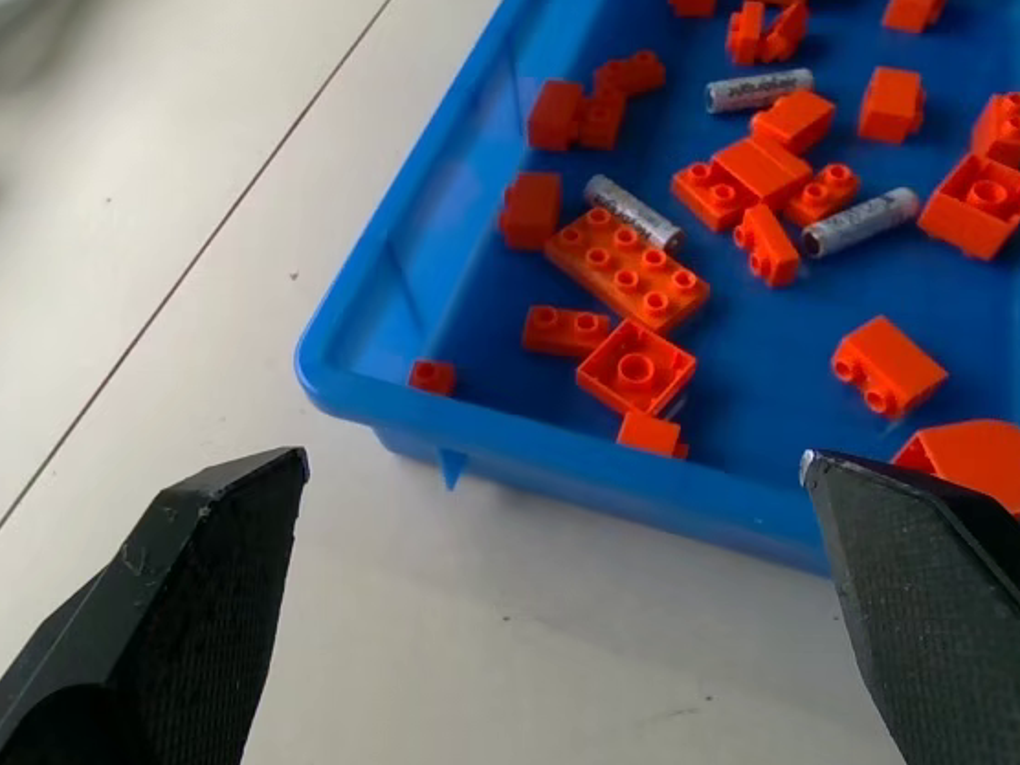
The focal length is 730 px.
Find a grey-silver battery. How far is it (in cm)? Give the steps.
Pixel: (602, 193)
Edge pixels: (587, 183), (680, 245)
Span in the image = √((680 − 587)² + (245 − 183)²) = 112 px
Physical span ≈ 4.5 cm
Distance from the camera = focal length × physical span / span in the image = 730 × 4.5 / 112 = 29.3 cm
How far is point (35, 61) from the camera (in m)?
0.368
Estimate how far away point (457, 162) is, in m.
0.254
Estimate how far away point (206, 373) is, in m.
0.265
